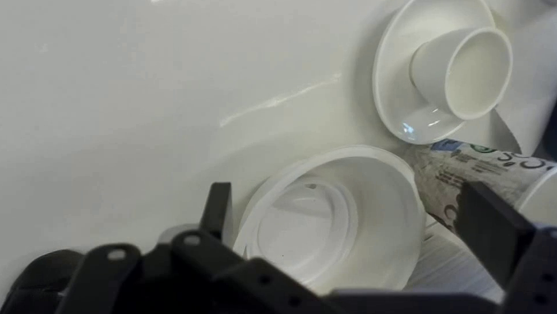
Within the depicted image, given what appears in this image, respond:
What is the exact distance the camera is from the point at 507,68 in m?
0.30

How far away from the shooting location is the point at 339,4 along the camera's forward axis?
28.1 centimetres

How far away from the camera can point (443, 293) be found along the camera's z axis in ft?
0.33

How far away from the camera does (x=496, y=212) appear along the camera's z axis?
135 millimetres

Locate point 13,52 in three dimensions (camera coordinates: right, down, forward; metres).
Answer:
(-0.135, -0.053, 0.210)

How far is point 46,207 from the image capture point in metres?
0.24

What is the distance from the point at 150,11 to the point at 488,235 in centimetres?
19.8

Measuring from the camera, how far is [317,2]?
273 mm

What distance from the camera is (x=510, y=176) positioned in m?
0.27

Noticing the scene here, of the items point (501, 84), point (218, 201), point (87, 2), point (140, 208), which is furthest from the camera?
point (501, 84)

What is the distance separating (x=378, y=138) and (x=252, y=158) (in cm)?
10.8

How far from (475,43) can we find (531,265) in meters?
0.23

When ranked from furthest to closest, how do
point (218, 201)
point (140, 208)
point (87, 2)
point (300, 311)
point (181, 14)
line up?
point (140, 208)
point (181, 14)
point (87, 2)
point (218, 201)
point (300, 311)

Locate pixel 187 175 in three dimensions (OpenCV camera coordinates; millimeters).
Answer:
(-59, 12, 274)

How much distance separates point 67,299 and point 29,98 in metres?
0.17

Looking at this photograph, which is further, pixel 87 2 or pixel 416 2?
pixel 416 2

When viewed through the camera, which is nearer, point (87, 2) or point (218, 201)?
point (218, 201)

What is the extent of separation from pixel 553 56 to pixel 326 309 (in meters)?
0.41

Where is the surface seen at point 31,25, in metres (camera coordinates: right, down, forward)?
(-0.125, -0.067, 0.209)

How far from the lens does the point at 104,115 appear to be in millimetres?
239

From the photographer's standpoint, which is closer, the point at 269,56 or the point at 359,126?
the point at 269,56

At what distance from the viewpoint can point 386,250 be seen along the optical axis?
0.33 metres

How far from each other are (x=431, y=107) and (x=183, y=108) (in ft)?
0.65
